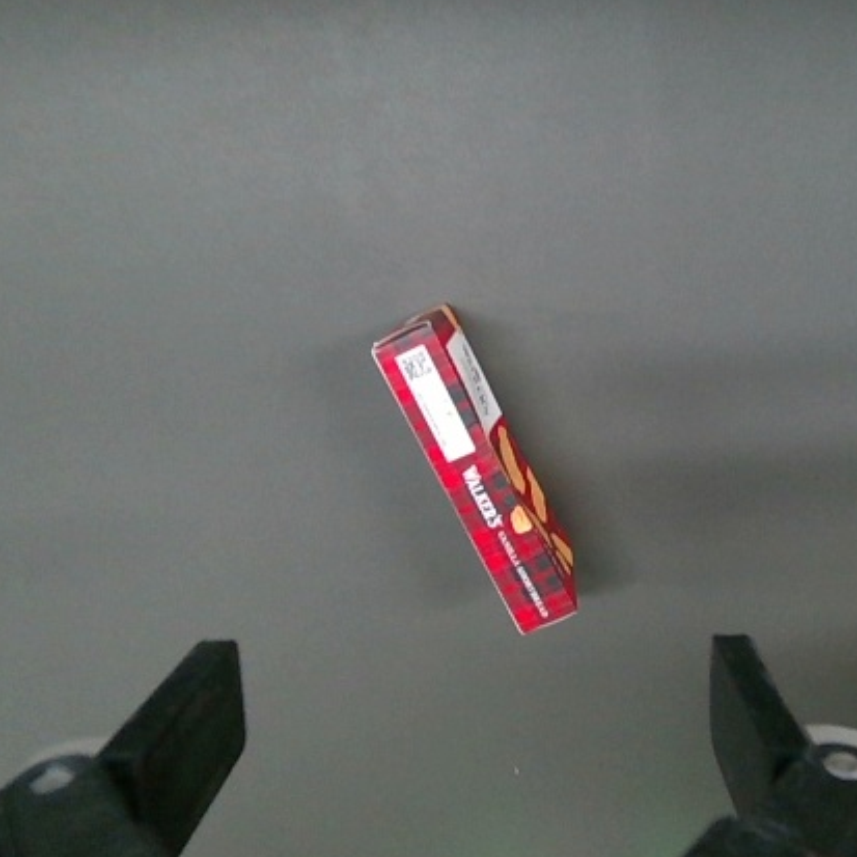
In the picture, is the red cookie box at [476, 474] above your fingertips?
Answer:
Yes.
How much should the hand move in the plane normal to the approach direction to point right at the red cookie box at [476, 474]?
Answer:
To center the red cookie box at [476, 474] on the tool axis, the gripper moves 1.9 centimeters to the left and 6.3 centimeters down.
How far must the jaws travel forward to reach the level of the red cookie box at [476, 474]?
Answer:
The red cookie box at [476, 474] is 34.6 centimeters ahead.
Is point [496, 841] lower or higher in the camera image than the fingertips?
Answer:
In the camera image, point [496, 841] appears lower than the fingertips.
